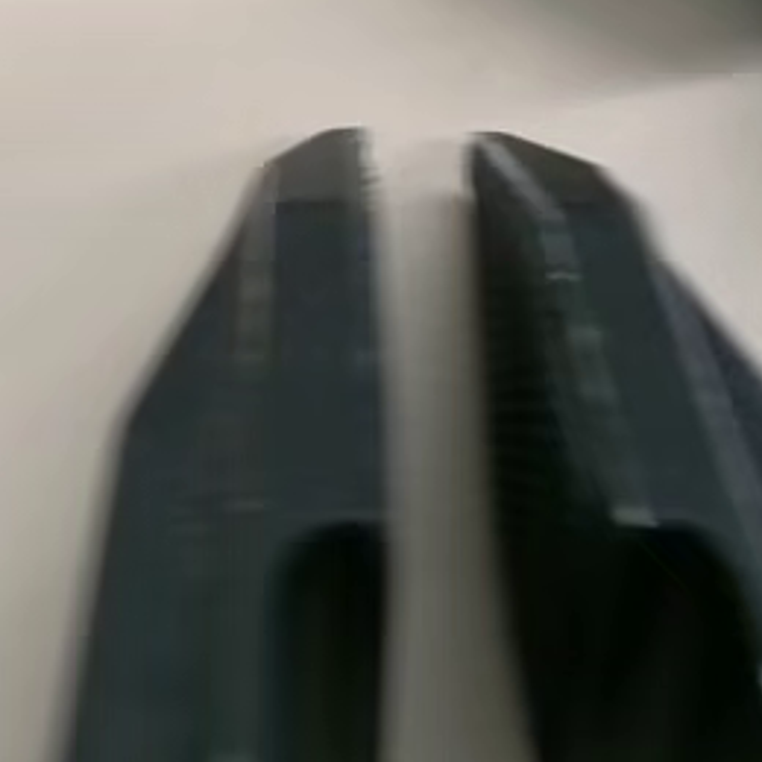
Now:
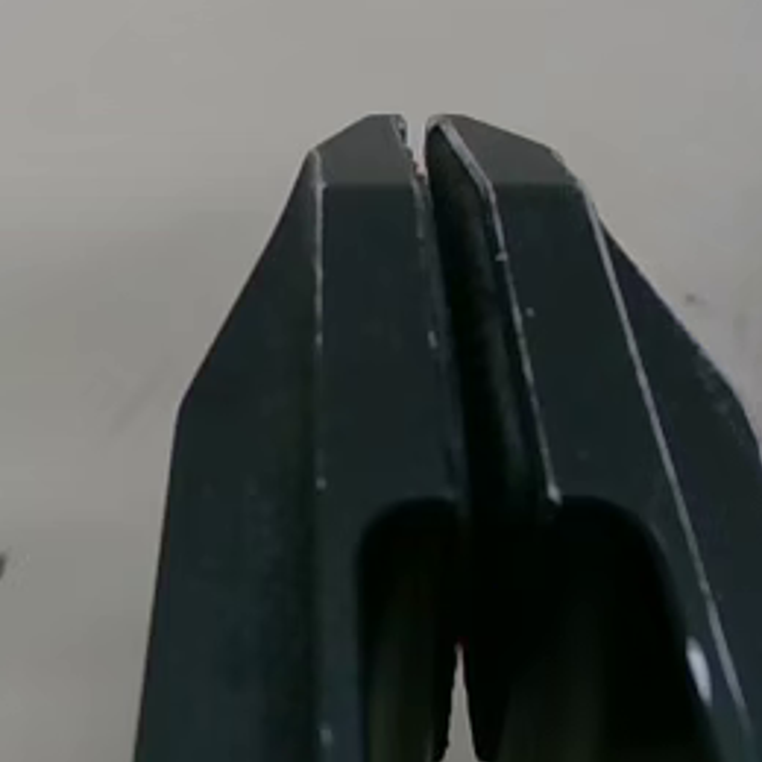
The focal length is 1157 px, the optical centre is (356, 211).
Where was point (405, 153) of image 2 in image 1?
on the gripper
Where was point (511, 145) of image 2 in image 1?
on the gripper
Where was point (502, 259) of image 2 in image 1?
on the gripper
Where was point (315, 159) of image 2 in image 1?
on the gripper
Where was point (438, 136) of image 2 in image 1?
on the gripper
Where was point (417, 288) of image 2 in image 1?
on the gripper
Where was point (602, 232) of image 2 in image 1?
on the gripper
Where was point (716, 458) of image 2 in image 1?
on the gripper
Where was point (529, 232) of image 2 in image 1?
on the gripper
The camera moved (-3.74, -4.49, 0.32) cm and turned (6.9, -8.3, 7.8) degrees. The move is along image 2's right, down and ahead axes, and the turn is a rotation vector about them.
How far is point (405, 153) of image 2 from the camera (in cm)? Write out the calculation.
In image 1: it moves with the camera, so can't triangulate
Depth ≈ 8.0 cm
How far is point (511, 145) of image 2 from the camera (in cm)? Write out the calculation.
In image 1: it moves with the camera, so can't triangulate
Depth ≈ 8.3 cm
